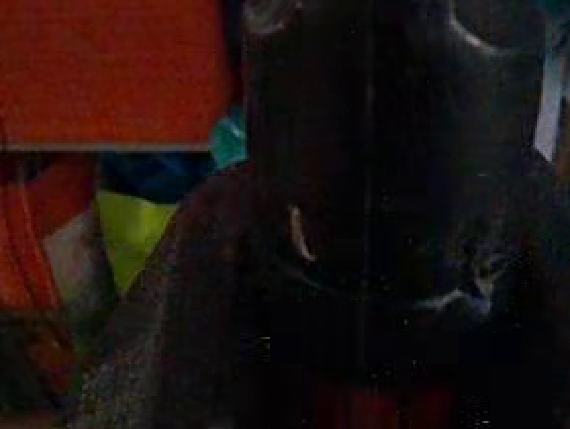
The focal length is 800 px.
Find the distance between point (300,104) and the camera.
Roughly 2.3 in.
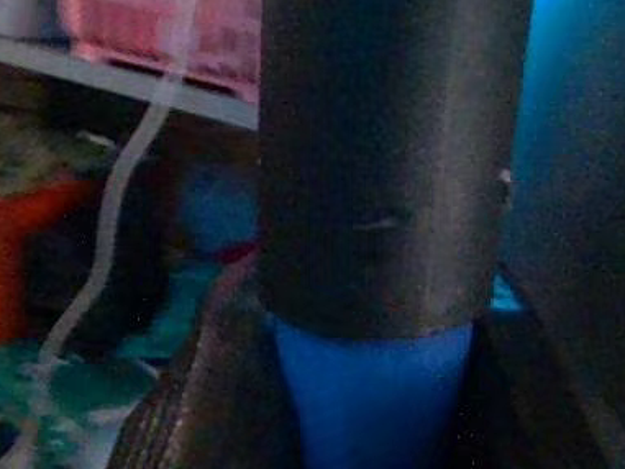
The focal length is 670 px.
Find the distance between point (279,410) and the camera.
Roughly 2.4 in.
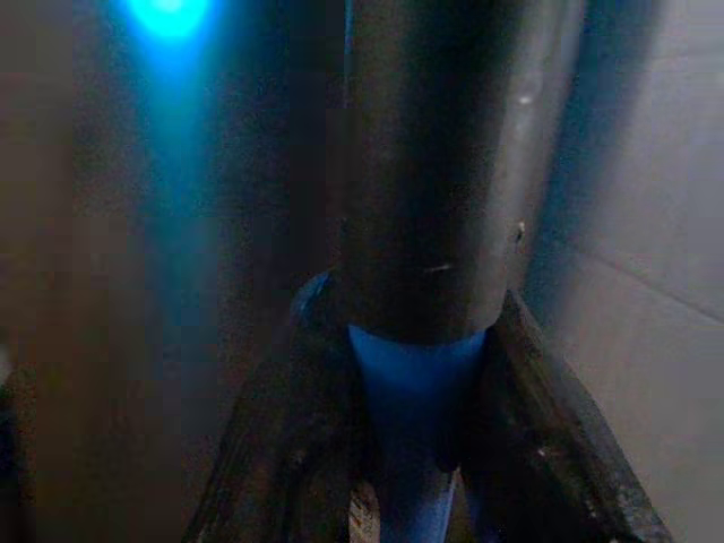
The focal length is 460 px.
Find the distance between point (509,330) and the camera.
Roughly 2.6 in.
